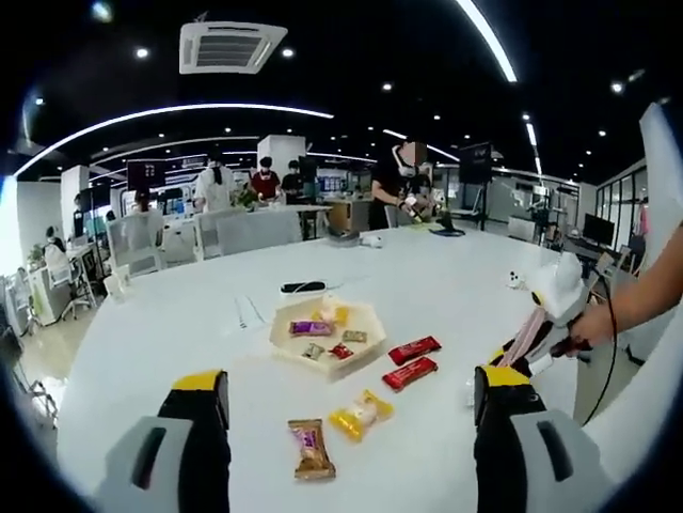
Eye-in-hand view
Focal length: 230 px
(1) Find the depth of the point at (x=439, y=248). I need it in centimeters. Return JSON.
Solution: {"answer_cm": 106.1}
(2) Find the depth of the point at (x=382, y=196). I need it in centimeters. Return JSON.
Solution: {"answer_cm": 165.3}
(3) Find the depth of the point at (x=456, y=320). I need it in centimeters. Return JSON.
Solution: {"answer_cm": 46.0}
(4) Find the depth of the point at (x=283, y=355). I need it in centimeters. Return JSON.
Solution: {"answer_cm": 35.6}
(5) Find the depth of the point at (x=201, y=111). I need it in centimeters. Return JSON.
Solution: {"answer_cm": 299.2}
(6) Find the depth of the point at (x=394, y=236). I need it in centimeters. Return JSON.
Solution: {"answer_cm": 130.0}
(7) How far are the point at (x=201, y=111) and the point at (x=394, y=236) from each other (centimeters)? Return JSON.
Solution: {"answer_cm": 461.9}
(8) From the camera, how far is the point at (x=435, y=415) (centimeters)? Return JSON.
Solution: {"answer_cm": 23.6}
